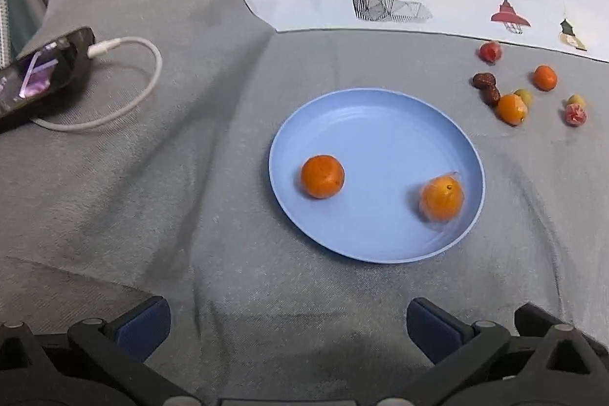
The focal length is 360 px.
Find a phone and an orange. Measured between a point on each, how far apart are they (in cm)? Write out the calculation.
Phone: at (38, 83), depth ≈ 17.8 cm
Orange: at (321, 174), depth ≈ 30.8 cm
Gap across the image ≈ 19.1 cm
Depth gap = 30.8 - 17.8 = 13.0 cm
Total distance = √(gap across the image² + depth gap²) = √(19.1² + 13.0²) = 23.1 cm
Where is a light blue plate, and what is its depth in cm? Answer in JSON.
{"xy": [392, 142], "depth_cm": 35.3}
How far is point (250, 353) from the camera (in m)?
0.257
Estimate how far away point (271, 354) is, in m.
0.256
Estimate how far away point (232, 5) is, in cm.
37.8
